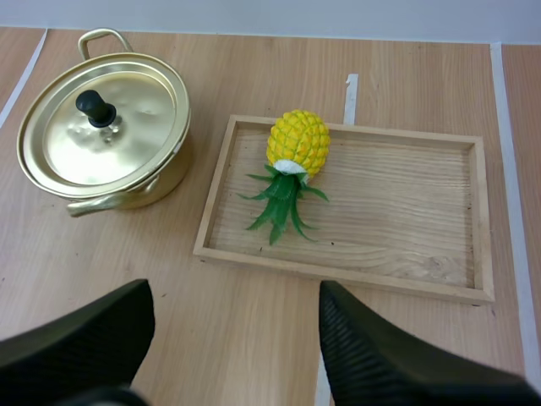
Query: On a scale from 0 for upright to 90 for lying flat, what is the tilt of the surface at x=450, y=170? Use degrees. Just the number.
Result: 89
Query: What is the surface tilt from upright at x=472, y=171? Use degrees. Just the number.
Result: 14
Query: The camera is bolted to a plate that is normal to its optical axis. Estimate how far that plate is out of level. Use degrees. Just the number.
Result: 23
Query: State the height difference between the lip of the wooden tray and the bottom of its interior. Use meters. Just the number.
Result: 0.016
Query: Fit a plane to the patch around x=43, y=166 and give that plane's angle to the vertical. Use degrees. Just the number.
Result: 60
